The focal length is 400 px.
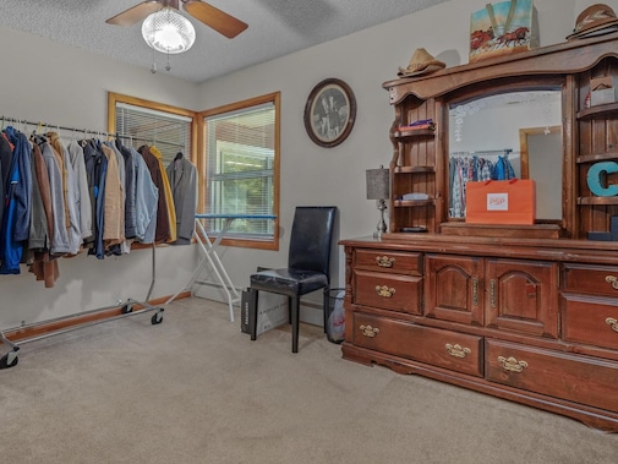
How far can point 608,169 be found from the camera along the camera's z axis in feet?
7.23

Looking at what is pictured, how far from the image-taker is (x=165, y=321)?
3.72 m

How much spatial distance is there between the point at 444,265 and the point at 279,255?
6.60 ft

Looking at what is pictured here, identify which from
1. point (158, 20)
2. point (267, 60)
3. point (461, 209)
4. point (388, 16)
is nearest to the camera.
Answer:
point (158, 20)

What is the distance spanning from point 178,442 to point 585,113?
2.71 m

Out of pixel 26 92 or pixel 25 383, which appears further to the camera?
pixel 26 92

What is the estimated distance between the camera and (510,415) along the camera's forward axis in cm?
197

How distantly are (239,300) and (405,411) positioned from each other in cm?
246

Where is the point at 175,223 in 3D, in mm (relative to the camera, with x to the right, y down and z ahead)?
(-1248, -74, 3708)

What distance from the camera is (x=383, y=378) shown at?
2413 millimetres

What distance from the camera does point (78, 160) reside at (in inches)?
117

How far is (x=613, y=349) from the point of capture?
1.84 m

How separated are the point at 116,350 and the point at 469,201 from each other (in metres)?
2.73

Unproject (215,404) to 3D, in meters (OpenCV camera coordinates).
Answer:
(-0.51, 0.94, 2.11)

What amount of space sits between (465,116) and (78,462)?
2906 mm

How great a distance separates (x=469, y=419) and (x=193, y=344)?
2054 mm

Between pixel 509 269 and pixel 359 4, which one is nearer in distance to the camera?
pixel 509 269

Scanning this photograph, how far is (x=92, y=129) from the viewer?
378 cm

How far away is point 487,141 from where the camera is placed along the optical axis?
265 centimetres

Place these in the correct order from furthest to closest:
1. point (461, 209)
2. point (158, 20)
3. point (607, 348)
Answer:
1. point (461, 209)
2. point (158, 20)
3. point (607, 348)

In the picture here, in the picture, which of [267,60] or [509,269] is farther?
[267,60]

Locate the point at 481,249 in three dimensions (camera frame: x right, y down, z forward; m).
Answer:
(0.96, 0.10, 2.20)

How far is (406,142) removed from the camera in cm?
300
